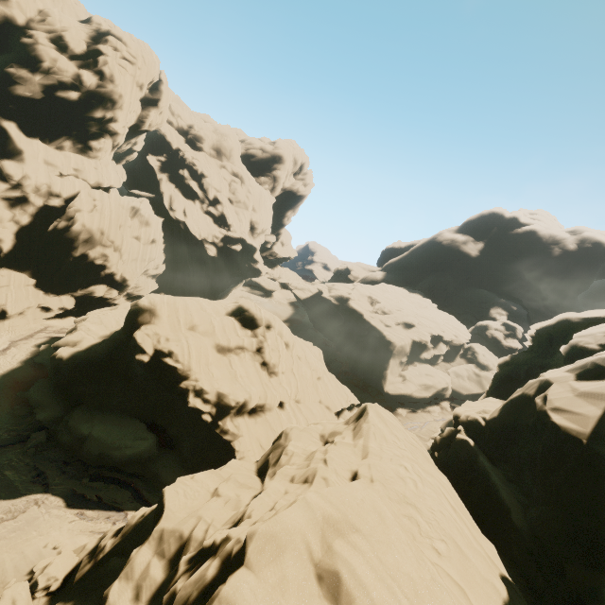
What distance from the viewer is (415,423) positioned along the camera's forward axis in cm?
4197

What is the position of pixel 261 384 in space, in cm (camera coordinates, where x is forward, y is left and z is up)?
(2323, 316, -628)

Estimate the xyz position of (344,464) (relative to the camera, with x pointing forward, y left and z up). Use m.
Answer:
(11.38, -1.58, -6.10)

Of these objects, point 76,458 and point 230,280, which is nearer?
point 76,458

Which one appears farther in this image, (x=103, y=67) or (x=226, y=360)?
(x=103, y=67)

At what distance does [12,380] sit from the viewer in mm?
25328

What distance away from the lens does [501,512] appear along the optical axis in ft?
49.2

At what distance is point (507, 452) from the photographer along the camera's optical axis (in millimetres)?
17562

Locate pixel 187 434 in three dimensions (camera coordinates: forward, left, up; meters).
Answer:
(22.05, 8.37, -9.61)

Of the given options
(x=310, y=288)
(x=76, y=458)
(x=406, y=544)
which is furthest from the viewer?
(x=310, y=288)

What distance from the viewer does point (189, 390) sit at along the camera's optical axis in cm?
2042

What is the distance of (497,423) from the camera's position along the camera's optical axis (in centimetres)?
1830

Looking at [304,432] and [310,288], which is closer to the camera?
[304,432]

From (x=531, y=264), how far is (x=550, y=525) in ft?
270

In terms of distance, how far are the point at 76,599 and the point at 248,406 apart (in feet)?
39.7

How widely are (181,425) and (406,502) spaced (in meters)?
18.4

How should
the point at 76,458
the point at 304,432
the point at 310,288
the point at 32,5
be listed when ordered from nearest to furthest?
1. the point at 304,432
2. the point at 76,458
3. the point at 32,5
4. the point at 310,288

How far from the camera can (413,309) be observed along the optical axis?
59.2m

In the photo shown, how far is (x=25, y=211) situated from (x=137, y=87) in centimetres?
2269

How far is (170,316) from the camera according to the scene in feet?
72.4

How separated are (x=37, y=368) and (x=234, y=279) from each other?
4126 centimetres

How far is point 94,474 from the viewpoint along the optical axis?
63.8ft

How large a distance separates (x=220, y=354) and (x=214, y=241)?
3870 centimetres
